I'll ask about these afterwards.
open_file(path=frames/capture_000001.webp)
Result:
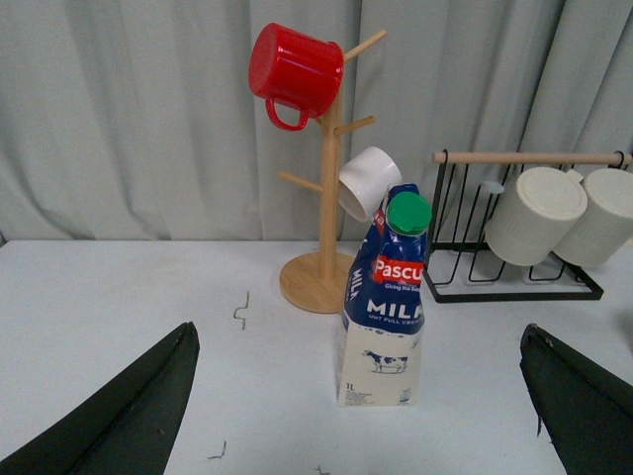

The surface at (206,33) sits 44.9 centimetres from the camera.
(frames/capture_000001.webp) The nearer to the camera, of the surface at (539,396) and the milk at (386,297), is the surface at (539,396).
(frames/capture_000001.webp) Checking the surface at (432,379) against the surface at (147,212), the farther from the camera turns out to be the surface at (147,212).
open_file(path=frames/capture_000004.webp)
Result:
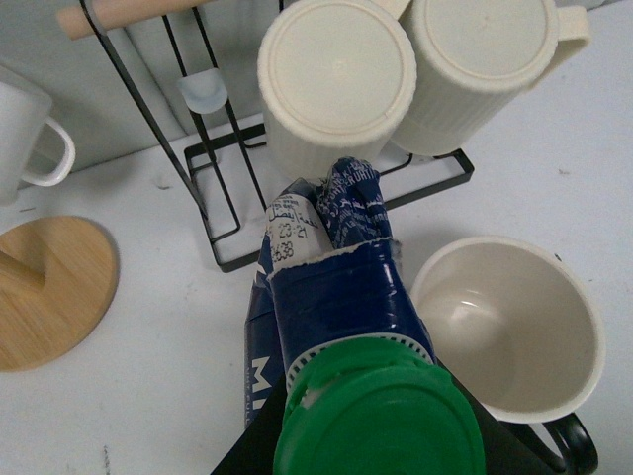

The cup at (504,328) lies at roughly 26.7 centimetres from the camera.
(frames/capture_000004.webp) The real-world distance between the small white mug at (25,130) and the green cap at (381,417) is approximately 25.2 centimetres.
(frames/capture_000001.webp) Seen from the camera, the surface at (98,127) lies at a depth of 50.4 centimetres.
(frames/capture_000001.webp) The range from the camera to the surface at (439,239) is 61.7 centimetres.
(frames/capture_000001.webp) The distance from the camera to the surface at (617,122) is 51.8 centimetres.
